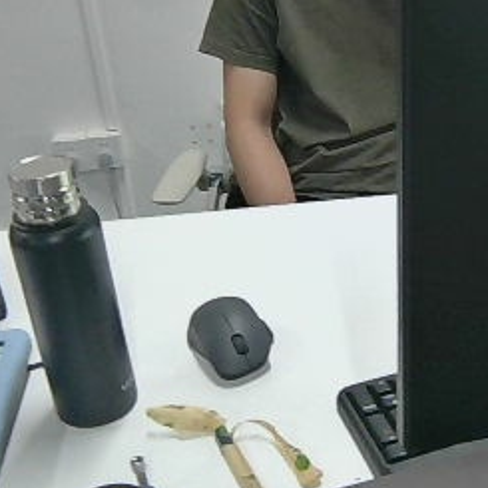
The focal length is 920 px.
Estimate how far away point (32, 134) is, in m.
2.329
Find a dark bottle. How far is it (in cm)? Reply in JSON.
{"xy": [56, 234], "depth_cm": 69.4}
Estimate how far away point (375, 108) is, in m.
1.382
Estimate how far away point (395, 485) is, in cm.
59.7
